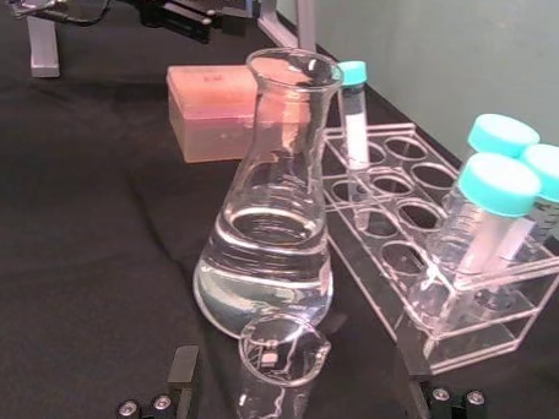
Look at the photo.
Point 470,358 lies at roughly 28.6 cm from the camera.
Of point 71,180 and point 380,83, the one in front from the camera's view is point 71,180.
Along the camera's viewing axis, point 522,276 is 24.7 cm out.
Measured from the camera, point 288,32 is 68.4 cm away.
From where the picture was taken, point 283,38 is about 66.8 cm away.
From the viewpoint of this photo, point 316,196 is 26.4 cm away.
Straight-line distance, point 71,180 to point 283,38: 40.4 cm.
